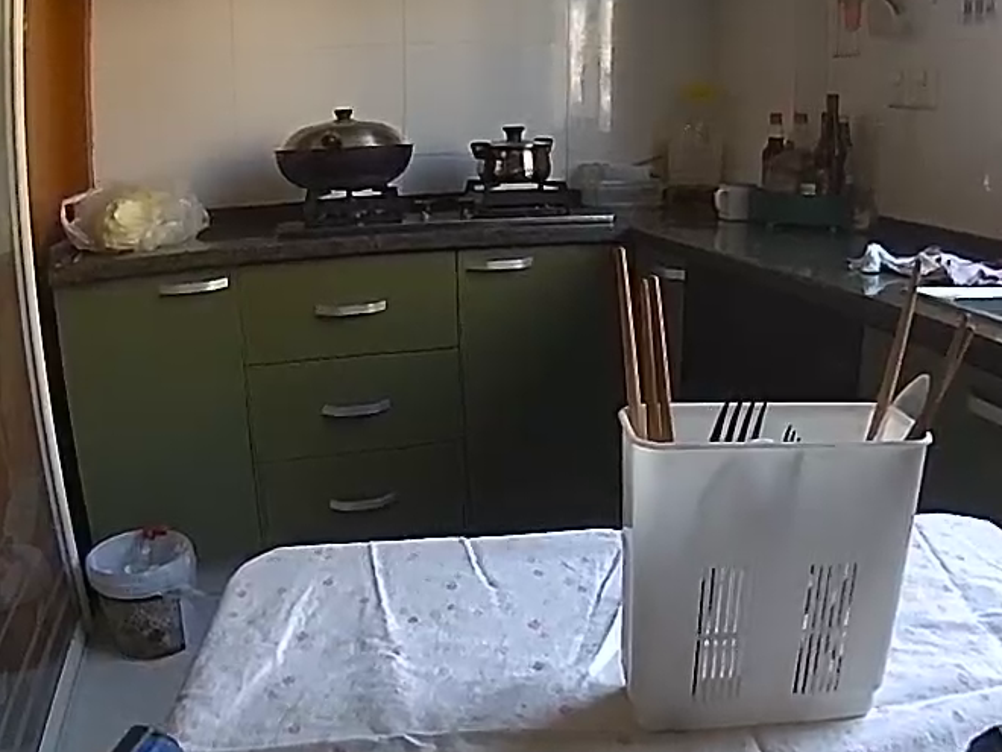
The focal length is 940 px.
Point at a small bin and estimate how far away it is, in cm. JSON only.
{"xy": [761, 556], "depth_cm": 43.4}
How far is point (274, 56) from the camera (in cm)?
217.3
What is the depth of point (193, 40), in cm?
208.9
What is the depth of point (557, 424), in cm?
219.5
